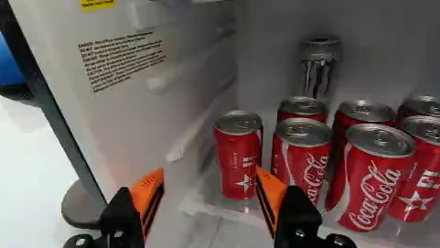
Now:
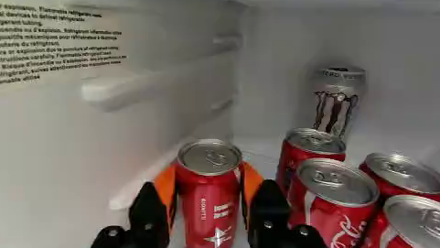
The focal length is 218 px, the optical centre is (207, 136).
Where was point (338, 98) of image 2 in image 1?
[321, 63]
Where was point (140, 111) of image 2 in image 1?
[176, 92]
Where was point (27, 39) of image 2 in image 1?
[124, 56]
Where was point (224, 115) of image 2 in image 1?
[230, 90]
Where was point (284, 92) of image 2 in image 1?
[278, 64]
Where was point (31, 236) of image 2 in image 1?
[134, 172]
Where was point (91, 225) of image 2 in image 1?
hidden
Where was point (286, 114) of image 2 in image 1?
[282, 82]
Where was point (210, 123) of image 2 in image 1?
[221, 97]
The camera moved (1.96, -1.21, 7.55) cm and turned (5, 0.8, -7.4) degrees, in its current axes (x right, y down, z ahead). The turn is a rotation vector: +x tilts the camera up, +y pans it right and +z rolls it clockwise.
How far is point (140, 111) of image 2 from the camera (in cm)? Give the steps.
In image 1: (176, 92)
Lens distortion: small
Corrected for the turn = (176, 92) rotated by (-5, -0.8, 7.4) degrees = (178, 108)
Parallax in x = 178 - 140 = 38 px
Pixels from centre = 178 - 207 = -29 px
Depth = (focal length × move right - pixels from centre × move ahead) / parallax = (218 × 1.96 - (-29) × 7.55) / 38 = (427.28 - (-218.95)) / 38 = 646.23 / 38 = 17.0 cm
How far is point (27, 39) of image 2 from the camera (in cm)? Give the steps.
In image 1: (124, 56)
Lens distortion: small
Corrected for the turn = (124, 56) rotated by (-5, -0.8, 7.4) degrees = (133, 67)
Parallax in x = 133 - 27 = 106 px
Pixels from centre = 133 - 207 = -74 px
Depth = (focal length × move right - pixels from centre × move ahead) / parallax = (218 × 1.96 - (-74) × 7.55) / 106 = (427.28 - (-558.7)) / 106 = 985.98 / 106 = 9.3 cm
